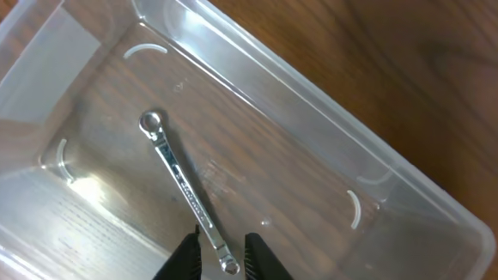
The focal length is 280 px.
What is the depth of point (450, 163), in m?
0.280
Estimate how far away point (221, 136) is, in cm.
25.6
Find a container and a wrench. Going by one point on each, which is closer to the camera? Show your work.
Container: at (1, 102), depth ≈ 16.6 cm
Wrench: at (178, 175), depth ≈ 25.7 cm
Compare the depths: 16.6 < 25.7
Closer to the camera: container
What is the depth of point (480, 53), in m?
0.275
